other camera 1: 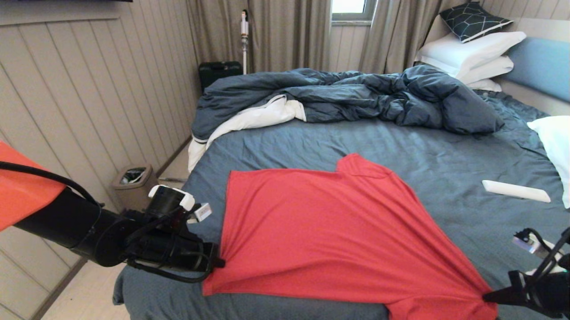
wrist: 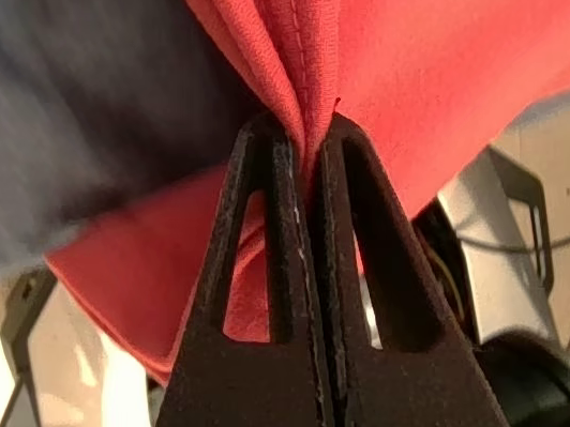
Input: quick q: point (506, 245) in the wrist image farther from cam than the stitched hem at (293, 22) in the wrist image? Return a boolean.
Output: True
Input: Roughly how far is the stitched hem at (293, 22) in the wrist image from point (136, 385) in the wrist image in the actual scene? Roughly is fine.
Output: About 47 cm
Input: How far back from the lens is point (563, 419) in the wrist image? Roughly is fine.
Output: About 40 cm
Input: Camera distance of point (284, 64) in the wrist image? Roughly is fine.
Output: About 12 cm
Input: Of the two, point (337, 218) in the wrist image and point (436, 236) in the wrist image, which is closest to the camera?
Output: Point (337, 218) in the wrist image
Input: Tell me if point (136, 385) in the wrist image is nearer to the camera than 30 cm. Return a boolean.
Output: False
